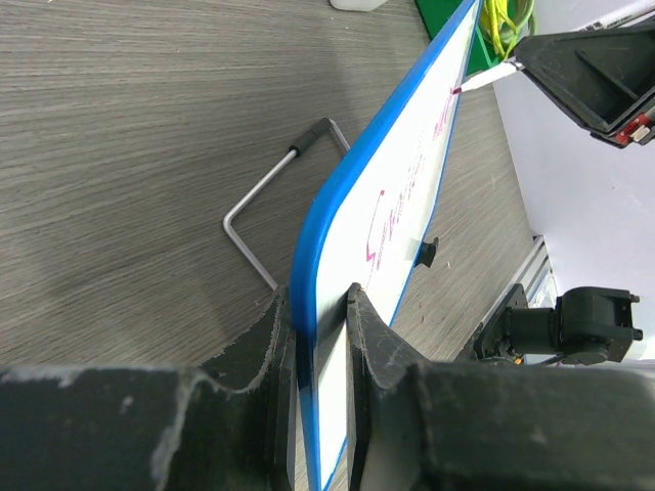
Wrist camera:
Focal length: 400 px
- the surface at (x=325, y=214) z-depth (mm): 100
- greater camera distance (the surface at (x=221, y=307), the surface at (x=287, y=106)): surface at (x=287, y=106)
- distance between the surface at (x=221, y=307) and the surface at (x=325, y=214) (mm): 167
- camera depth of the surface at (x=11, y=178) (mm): 179
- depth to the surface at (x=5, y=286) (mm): 172
